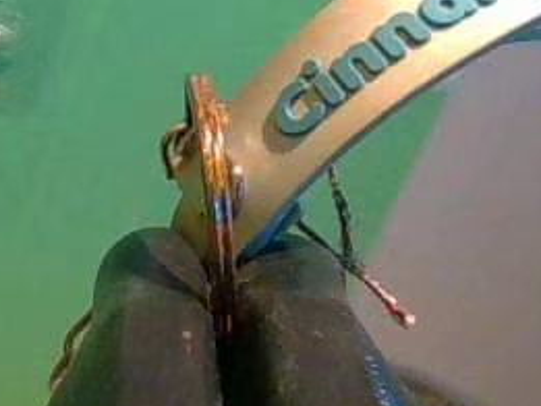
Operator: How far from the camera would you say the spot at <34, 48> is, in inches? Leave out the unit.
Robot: 13
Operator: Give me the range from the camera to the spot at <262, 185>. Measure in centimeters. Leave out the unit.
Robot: 9
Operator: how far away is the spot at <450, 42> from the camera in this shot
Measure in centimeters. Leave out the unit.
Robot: 9
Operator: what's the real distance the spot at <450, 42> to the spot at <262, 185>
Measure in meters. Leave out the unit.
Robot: 0.02
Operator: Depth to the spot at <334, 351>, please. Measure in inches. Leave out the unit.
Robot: 3
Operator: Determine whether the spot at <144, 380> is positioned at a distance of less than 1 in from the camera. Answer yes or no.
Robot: No.
